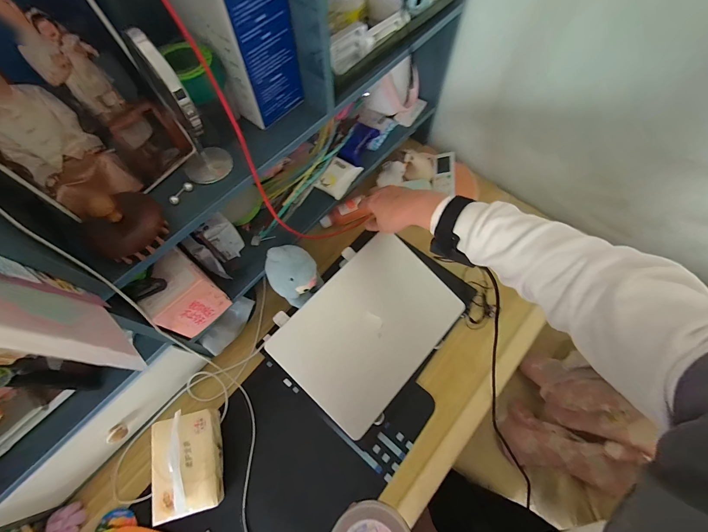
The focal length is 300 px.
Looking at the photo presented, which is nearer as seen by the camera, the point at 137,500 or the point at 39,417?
the point at 39,417

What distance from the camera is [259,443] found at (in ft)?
1.67

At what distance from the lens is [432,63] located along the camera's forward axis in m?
0.60

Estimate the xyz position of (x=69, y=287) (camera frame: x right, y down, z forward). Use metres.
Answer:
(-0.244, 0.018, 0.256)

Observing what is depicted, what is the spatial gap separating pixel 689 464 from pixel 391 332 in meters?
0.44

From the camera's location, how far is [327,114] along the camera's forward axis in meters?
0.40

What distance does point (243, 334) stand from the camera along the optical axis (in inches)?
22.81

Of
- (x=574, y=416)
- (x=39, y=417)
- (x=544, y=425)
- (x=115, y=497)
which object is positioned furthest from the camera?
(x=544, y=425)

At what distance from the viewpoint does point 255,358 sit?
0.55m

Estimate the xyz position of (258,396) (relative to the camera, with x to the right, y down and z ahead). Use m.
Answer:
(-0.171, 0.233, 0.532)

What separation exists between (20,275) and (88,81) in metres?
0.18

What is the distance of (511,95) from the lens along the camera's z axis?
54.8 cm

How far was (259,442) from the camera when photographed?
0.51m

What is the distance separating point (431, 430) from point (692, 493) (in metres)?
0.41

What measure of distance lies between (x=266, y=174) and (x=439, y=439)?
1.843 feet

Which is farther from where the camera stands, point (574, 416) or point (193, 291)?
point (574, 416)

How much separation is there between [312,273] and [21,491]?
0.49m

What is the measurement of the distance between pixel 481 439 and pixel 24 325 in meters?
0.82

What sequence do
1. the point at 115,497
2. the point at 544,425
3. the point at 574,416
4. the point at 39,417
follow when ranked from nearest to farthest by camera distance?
the point at 39,417, the point at 115,497, the point at 574,416, the point at 544,425

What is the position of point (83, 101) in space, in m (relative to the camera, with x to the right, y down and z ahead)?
(-0.242, -0.147, 0.266)

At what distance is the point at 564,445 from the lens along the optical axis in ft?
1.95

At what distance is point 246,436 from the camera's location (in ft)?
1.66

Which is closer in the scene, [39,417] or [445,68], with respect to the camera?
[39,417]
